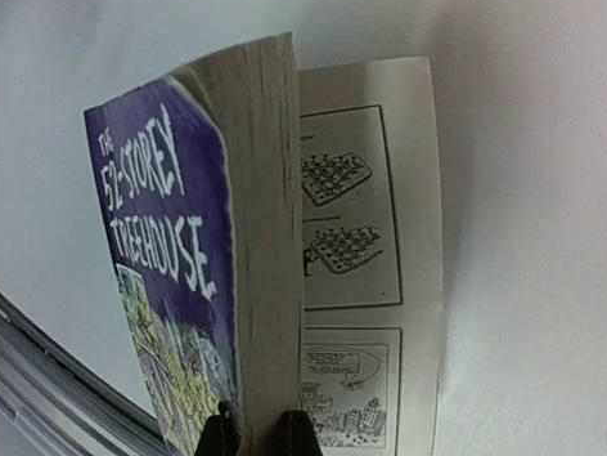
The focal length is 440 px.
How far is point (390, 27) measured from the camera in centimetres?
25.9

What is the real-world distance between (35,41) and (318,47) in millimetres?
300

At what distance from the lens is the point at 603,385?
22.2 centimetres

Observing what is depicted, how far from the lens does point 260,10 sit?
0.939 feet

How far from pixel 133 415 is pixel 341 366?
0.251 m

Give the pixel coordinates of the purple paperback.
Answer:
(169, 273)

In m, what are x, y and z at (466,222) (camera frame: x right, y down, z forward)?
(0.096, -0.003, 0.249)

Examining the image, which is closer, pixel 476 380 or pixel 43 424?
pixel 476 380

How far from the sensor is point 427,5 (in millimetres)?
252

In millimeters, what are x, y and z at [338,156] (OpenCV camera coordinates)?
(12, -24, 147)

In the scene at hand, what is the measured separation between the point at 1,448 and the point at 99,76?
43.3cm

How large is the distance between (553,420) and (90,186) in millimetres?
382

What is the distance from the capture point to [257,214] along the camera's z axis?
0.070m

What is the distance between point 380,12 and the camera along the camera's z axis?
10.28 inches

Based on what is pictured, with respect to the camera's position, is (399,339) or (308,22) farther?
(308,22)

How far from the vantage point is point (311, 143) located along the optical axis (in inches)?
5.84

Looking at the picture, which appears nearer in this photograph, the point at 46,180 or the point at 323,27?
the point at 323,27

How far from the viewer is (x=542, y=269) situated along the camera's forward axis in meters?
0.235
